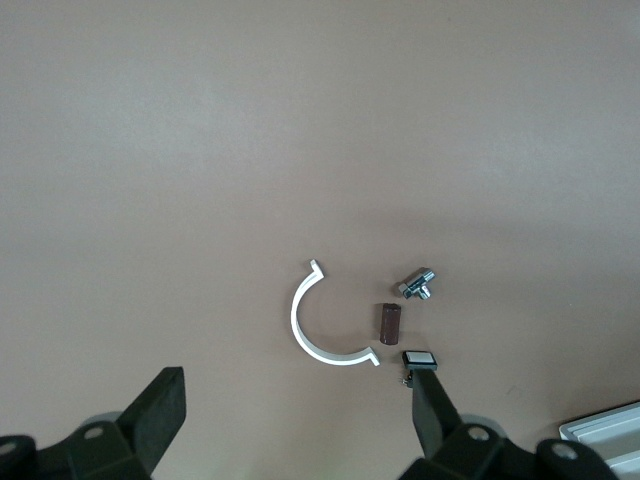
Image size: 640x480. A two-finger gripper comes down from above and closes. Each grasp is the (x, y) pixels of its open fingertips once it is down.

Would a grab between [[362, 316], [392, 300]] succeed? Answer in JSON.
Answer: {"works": false, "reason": "slips"}

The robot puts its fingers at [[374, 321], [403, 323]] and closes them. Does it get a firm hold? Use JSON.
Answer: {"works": true}

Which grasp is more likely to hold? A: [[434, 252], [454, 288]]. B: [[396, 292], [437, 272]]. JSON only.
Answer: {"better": "B", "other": "misses"}

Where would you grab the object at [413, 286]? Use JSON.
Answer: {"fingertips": [[409, 270], [427, 300]]}

